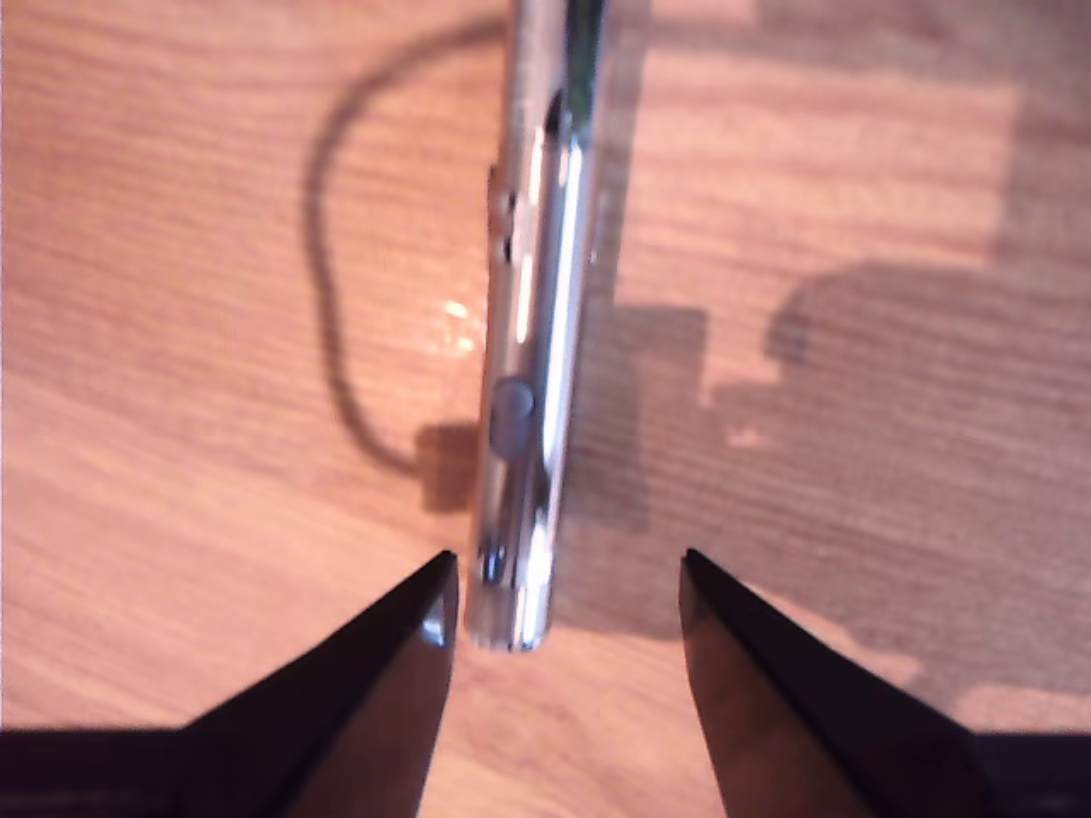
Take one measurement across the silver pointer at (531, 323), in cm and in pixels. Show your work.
Physical span ≈ 1.5 cm
Edges: (488, 320), (578, 327)
Span in pixels = √((578 - 488)² + (327 - 320)²) = 90 px
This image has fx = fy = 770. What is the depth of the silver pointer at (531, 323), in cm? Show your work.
Depth = focal length × physical span / span in pixels = 770 × 1.5 / 90 = 12.8 cm
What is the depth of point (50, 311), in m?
0.155
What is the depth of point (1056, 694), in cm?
14.0
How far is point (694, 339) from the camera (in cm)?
13.4
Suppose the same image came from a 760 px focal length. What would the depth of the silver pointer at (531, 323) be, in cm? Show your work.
Depth = focal length × physical span / span in pixels = 760 × 1.5 / 90 = 12.7 cm
